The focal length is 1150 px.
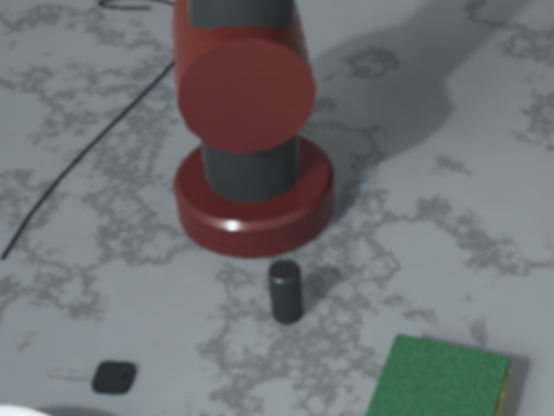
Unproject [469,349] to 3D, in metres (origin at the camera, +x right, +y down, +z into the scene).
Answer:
(0.120, 0.089, 0.715)

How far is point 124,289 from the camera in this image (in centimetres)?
81.4

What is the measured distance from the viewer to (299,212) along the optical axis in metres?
0.812

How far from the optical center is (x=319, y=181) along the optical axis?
0.834m

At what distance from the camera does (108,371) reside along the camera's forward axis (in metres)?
0.753

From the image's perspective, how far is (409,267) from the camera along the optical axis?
0.811 metres

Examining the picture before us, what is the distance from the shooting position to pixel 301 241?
0.826 metres

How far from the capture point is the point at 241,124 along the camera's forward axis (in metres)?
0.758

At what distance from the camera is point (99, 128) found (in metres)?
0.960

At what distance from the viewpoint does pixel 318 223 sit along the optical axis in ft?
2.722
